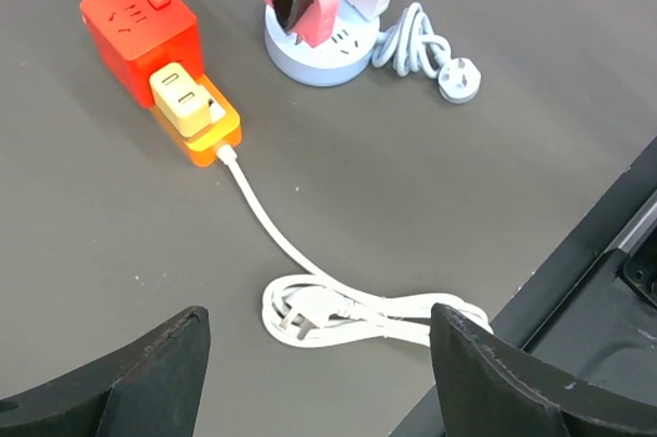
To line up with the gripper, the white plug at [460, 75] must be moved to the left in this image.
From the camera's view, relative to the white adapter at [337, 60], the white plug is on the right.
